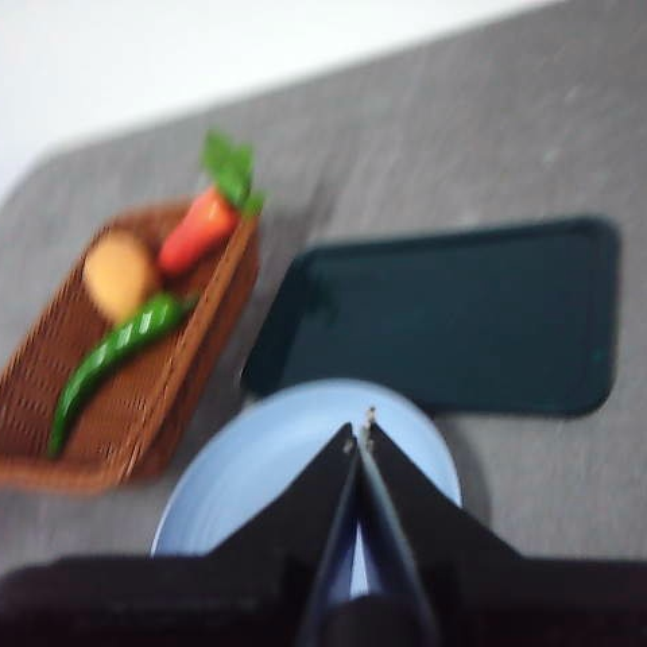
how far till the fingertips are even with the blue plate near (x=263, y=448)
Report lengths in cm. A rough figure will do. Approximately 26 centimetres.
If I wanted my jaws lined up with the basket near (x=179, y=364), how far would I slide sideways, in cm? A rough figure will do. 13 centimetres to the left.
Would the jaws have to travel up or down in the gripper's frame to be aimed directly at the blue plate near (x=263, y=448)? Down.
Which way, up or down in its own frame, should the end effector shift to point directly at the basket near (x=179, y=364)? Down.
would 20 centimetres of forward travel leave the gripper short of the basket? Yep.
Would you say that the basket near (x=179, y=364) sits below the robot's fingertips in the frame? Nope.
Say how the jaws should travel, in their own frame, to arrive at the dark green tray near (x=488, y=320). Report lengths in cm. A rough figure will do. 9 centimetres to the right, 8 centimetres down and 28 centimetres forward.
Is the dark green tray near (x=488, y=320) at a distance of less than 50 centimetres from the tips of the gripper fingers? Yep.
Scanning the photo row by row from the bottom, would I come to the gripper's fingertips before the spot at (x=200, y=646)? Nope.
